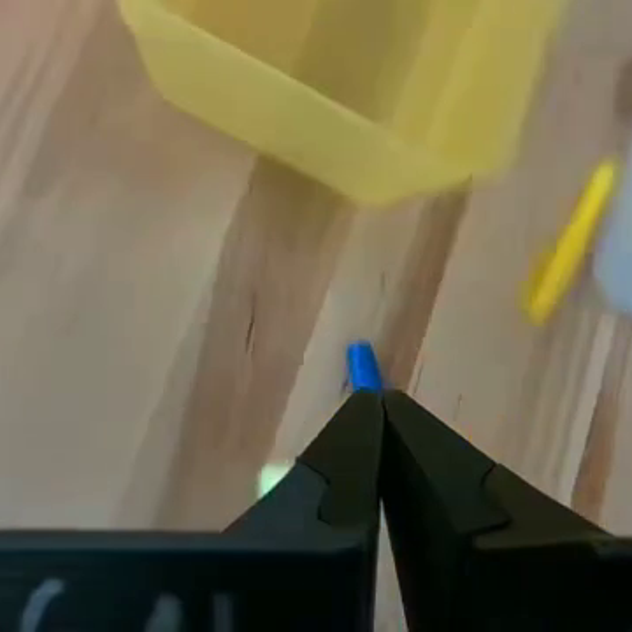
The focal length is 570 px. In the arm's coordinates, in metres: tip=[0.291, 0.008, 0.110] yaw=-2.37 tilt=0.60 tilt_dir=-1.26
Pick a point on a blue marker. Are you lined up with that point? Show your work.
Blue marker: pixel (364, 374)
Where the gripper would land, going straight down: (280, 424)
Error right in the image ≈ 0.031 m
Error up in the image ≈ 0.019 m
Image right, in the arm's axes = (cos(yaw), sin(yaw)) = (cos(-2.37), sin(-2.37)) = (-0.717, -0.697)
Image up, in the arm's axes = (-sin(yaw), cos(yaw)) = (0.697, -0.717)
Move = error right × image right + error up × image up = 0.031 × (-0.717, -0.697) + 0.019 × (0.697, -0.717) = (-0.009, -0.035) m
Goal = tip + move = (0.291, 0.008) + (-0.009, -0.035) = (0.282, -0.027) m
Distance to move = √((-0.009)² + (-0.035)²) = 0.036 m
Lined up (within 0.02 m)? 0.036 ≥ 0.02, so no
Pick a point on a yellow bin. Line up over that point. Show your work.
Yellow bin: pixel (373, 88)
Where the gripper would land, going straight down: (280, 424)
Error right in the image ≈ 0.034 m
Error up in the image ≈ 0.137 m
Image right, in the arm's axes = (cos(yaw), sin(yaw)) = (cos(-2.37), sin(-2.37)) = (-0.717, -0.697)
Image up, in the arm's axes = (-sin(yaw), cos(yaw)) = (0.697, -0.717)
Move = error right × image right + error up × image up = 0.034 × (-0.717, -0.697) + 0.137 × (0.697, -0.717) = (0.071, -0.122) m
Goal = tip + move = (0.291, 0.008) + (0.071, -0.122) = (0.362, -0.114) m
Distance to move = √(0.071² + (-0.122)²) = 0.141 m
Lined up before moving (within 0.02 m)? 0.141 ≥ 0.02, so no
